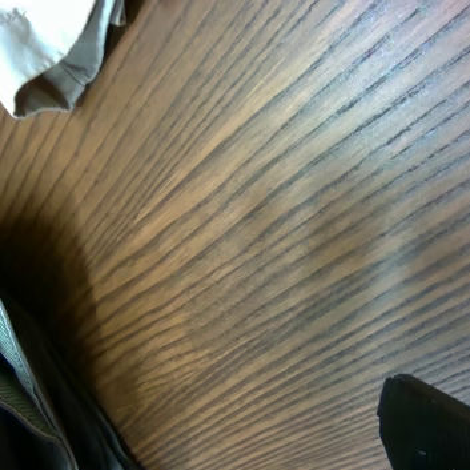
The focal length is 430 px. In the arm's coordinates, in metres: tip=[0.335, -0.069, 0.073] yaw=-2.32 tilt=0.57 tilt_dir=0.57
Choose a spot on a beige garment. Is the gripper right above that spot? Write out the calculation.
Beige garment: at (31, 40)
Going straight down, the gripper lands at: (296, 276)
Offset right in the image ≈ -0.103 m
Offset up in the image ≈ 0.086 m
Image right, in the arm's axes = (cos(yaw), sin(yaw)) = (cos(-2.32), sin(-2.32)) = (-0.681, -0.732)
Image up, in the arm's axes = (-sin(yaw), cos(yaw)) = (0.732, -0.681)
Move = offset right × image right + offset up × image up = -0.103 × (-0.681, -0.732) + 0.086 × (0.732, -0.681) = (0.133, 0.017) m
Target = tip + move = (0.335, -0.069) + (0.133, 0.017) = (0.468, -0.052) m
Distance to move = √(0.133² + 0.017²) = 0.134 m
Lined up (within 0.02 m)? 0.134 ≥ 0.02, so no
